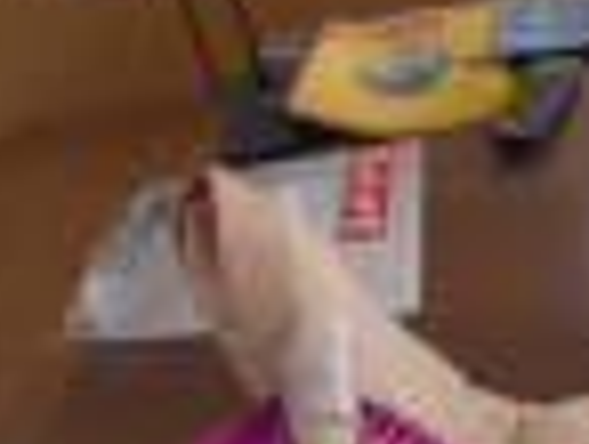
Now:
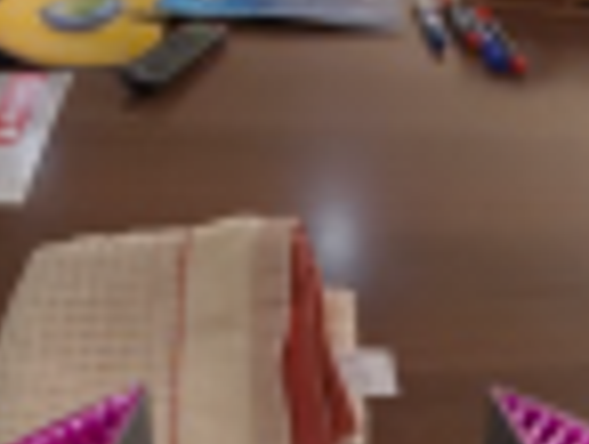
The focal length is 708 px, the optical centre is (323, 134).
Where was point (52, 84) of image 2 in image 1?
[402, 157]
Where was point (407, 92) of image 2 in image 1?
out of view
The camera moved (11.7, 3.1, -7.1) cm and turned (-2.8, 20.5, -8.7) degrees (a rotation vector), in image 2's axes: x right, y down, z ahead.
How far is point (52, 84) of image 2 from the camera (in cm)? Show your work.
Same point in image 1: (402, 157)
Lens distortion: too large to triangulate
Depth by eye ≈ 64.3 cm
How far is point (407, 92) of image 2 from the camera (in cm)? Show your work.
Same point in image 1: out of view, so can't triangulate
Depth by eye ≈ 66.8 cm
